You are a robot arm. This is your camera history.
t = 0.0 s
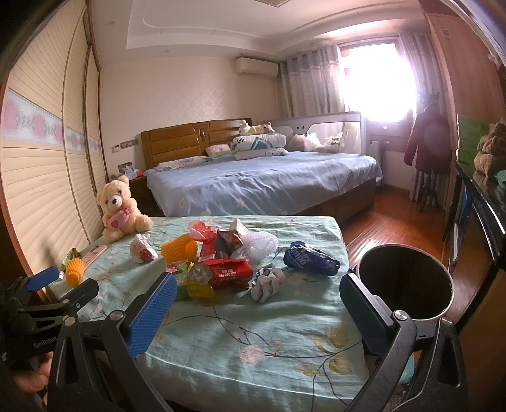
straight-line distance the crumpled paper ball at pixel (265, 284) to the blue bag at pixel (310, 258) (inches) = 3.9
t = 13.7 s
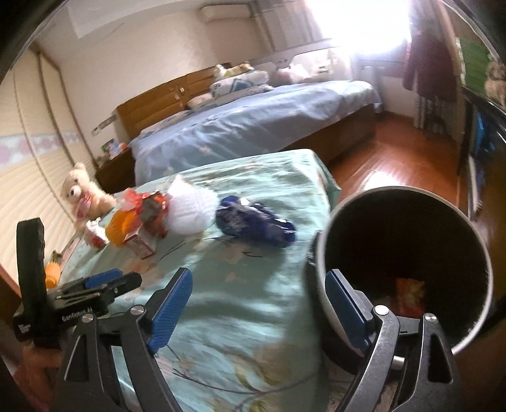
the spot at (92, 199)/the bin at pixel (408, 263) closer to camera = bin at pixel (408, 263)
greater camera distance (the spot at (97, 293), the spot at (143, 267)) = spot at (143, 267)
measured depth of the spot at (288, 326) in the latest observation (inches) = 6.0
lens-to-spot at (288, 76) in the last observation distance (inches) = 71.5
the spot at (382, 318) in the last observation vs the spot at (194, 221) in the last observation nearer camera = spot at (382, 318) in the last observation
